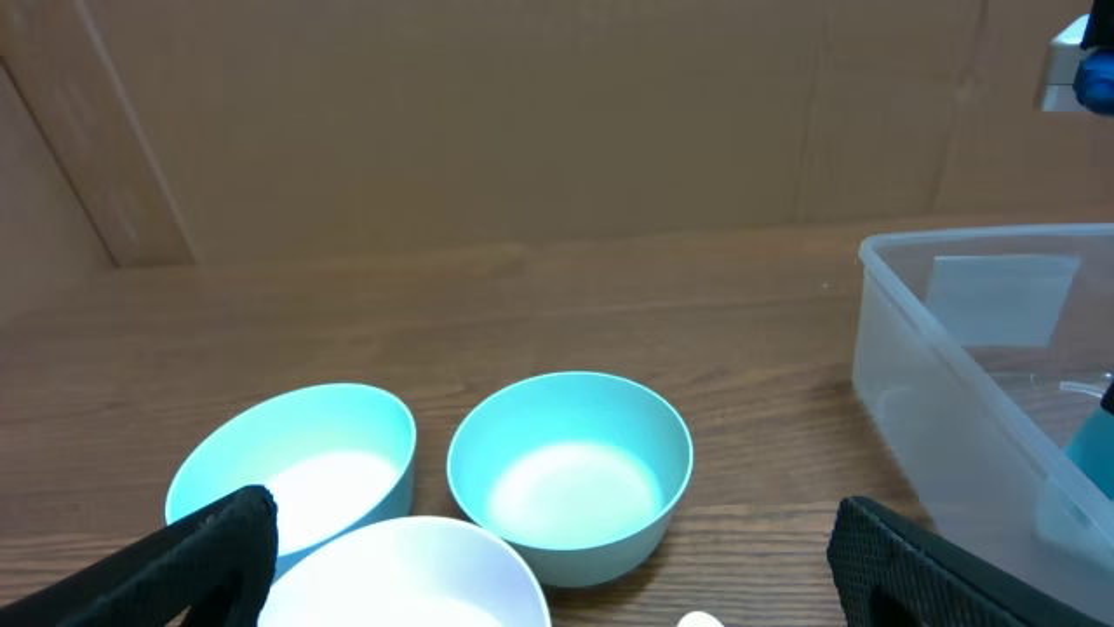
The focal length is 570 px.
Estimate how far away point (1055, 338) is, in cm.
35.0
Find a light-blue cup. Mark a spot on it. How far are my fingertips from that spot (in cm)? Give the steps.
Where the fingertips would meet: pixel (553, 515), depth ≈ 9.5 cm
Light-blue cup: pixel (570, 451), depth ≈ 33.2 cm
Forward = object depth - fingertip depth = 33.2 - 9.5 = 23.7 cm
Right of the fingertips ≈ 0.7 cm
Down from the fingertips ≈ 4.6 cm
Straight-line distance = √(forward² + right² + down²) = √(23.7² + 0.7² + 4.6²) = 24.2 cm
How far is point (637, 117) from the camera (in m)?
0.547
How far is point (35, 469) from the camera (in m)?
0.361
